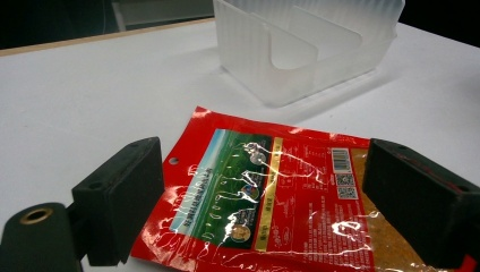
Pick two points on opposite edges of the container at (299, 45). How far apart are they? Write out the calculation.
Physical size ~ 22.8 cm
Edges: (220, 53), (385, 53)
Size in the image = 385 - 220 = 165 px
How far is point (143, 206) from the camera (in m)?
0.078
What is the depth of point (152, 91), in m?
0.295
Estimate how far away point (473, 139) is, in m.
0.262
